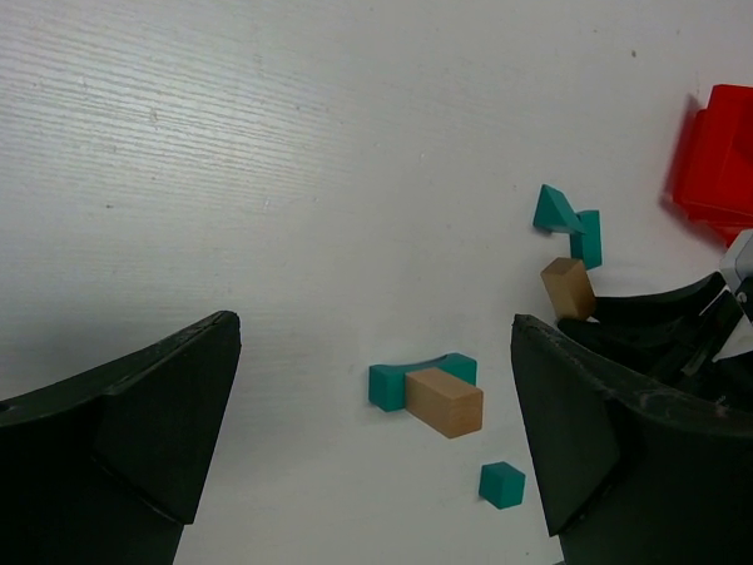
<question>Taking the top-left corner as the origin, which would have the minimum y pixel coordinate, the tan-brown block located at [568, 283] or the teal block located at [501, 489]?
Options: the tan-brown block | the teal block</question>
<answer>the tan-brown block</answer>
<question>If you cut out the tan block located at [440, 399] and the tan-brown block located at [568, 283] and pasted them in a row reversing their left-to-right order, which would be leftmost, the tan block located at [440, 399] or the tan-brown block located at [568, 283]?
Options: the tan-brown block | the tan block</question>
<answer>the tan-brown block</answer>
<question>Which of the gripper's sides, right or left, faces away from the teal block located at [501, 489] from the wrist camera's view?
Options: right | left</question>
<answer>left</answer>
<question>Name the side of the tan block located at [440, 399] where the tan-brown block located at [568, 283] isn't, left or right.
Options: left | right</question>
<answer>left</answer>
